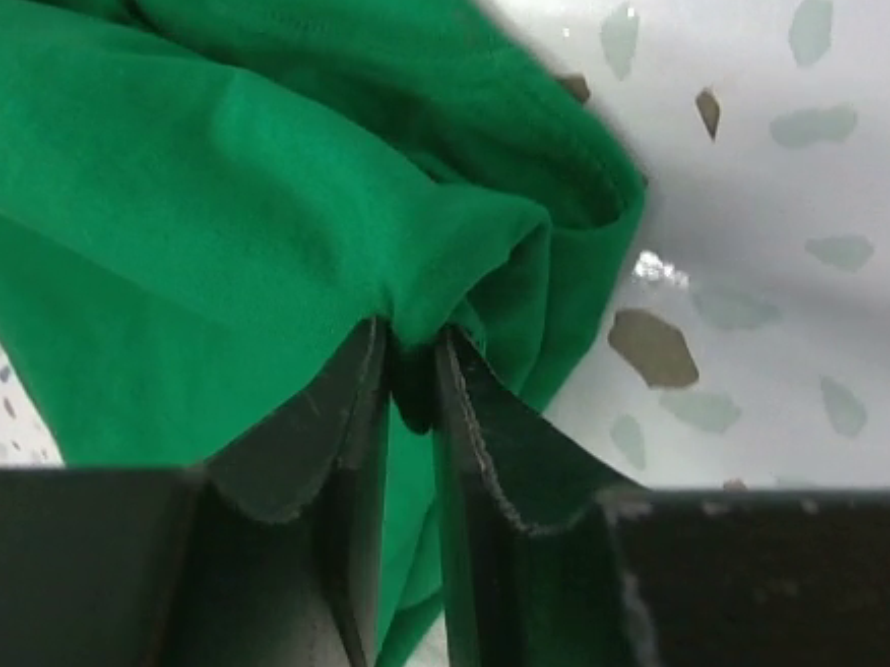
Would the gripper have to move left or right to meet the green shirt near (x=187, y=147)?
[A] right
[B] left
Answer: B
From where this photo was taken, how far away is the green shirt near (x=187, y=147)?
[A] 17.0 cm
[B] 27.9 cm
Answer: A
